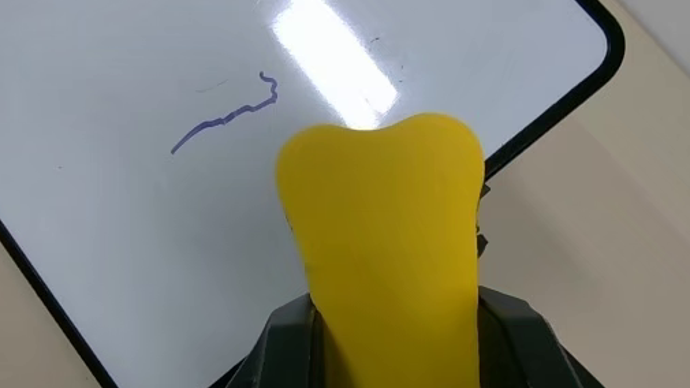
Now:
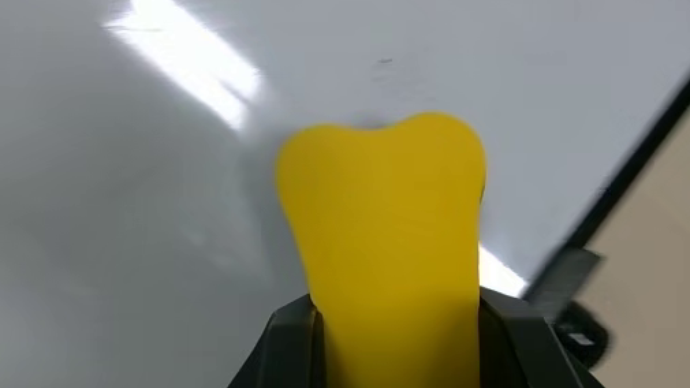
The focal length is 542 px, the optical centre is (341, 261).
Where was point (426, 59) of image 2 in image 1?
[398, 39]
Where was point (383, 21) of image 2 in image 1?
[376, 11]
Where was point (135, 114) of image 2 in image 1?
[211, 46]
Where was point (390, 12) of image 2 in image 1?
[381, 6]
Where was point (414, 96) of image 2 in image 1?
[385, 62]
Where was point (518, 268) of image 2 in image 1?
hidden
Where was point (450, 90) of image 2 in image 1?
[409, 62]
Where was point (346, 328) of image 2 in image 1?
moved
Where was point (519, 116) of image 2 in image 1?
[450, 85]
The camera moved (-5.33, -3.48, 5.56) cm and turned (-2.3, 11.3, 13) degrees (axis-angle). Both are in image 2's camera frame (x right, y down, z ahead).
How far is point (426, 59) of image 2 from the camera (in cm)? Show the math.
Same point in image 1: (398, 39)
Lens distortion: small
Without the rotation = (398, 39) rotated by (2.3, -11.3, -13) degrees = (236, 16)
Parallax in x = 236 - 426 = -190 px
Pixels from centre = 236 - 341 = -105 px
Depth = (focal length · move right - pixels from centre · move ahead) / parallax = (542 · (-5.33) - (-105) · 5.56) / (-190) = (-2888.86 - (-583.8)) / (-190) = -2305.06 / (-190) = 12.1 cm
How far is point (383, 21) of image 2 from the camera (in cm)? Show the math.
Same point in image 1: (376, 11)
Lens distortion: small
Without the rotation = (376, 11) rotated by (2.3, -11.3, -13) degrees = (207, -10)
Parallax in x = 207 - 383 = -176 px
Pixels from centre = 207 - 341 = -134 px
Depth = (focal length · move right - pixels from centre · move ahead) / parallax = (542 · (-5.33) - (-134) · 5.56) / (-176) = (-2888.86 - (-745.04)) / (-176) = -2143.82 / (-176) = 12.2 cm
